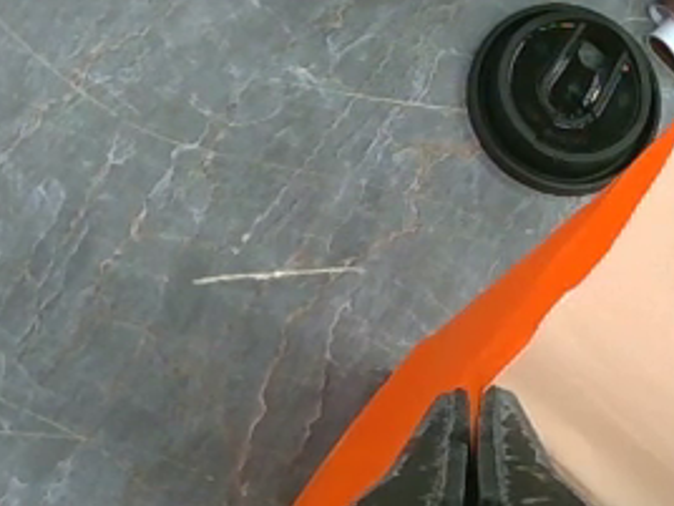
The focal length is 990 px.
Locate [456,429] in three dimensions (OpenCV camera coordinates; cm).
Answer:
(1.5, 2.3, 12.5)

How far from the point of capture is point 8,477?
0.397m

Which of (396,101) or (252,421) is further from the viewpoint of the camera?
(396,101)

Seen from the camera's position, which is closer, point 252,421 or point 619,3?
point 252,421

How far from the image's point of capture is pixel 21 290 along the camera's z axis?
16.25 inches

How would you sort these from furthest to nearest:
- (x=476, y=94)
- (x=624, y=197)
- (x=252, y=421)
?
(x=476, y=94), (x=252, y=421), (x=624, y=197)

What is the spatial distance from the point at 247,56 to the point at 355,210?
8.2 centimetres

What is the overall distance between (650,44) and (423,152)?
0.123 metres

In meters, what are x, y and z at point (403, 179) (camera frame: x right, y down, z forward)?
(0.030, -0.032, 0.432)

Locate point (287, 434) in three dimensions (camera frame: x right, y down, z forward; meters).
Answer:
(-0.019, 0.074, 0.406)

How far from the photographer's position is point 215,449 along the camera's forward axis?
0.403 meters

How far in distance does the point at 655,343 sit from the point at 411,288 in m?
0.268

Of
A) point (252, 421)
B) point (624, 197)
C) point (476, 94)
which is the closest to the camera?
point (624, 197)

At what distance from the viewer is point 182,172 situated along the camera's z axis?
16.82 inches

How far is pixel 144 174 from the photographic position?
426 millimetres

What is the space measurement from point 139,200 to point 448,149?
0.133 m

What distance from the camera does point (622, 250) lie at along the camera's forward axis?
0.156 metres

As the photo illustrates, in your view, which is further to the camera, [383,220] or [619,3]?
[619,3]

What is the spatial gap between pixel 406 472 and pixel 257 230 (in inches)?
12.57

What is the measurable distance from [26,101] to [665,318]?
0.336 metres

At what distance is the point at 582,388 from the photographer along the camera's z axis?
0.499 ft

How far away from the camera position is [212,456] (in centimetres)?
40.2

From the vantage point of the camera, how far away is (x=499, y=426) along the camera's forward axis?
12.5 cm
